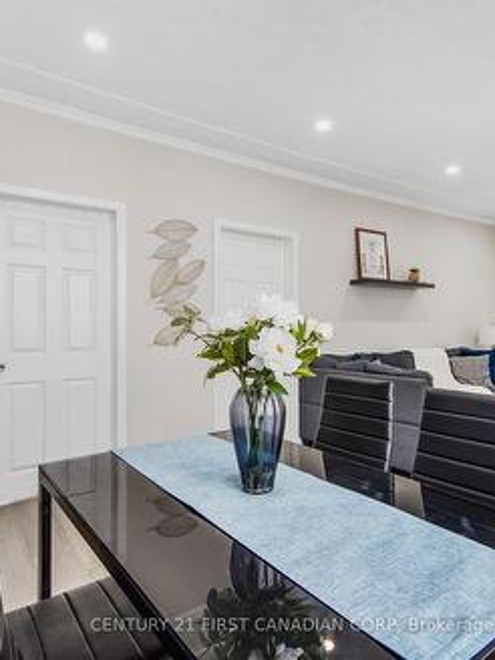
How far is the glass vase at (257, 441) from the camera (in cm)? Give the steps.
Opposite edges: (257, 390), (257, 494)
True size ≈ 28.3 cm
Size in the image = 494 - 390 = 104 px
Focal length ≈ 470 px
Depth = focal length × true size / size in the image = 470 × 28.3 / 104 = 127.9 cm
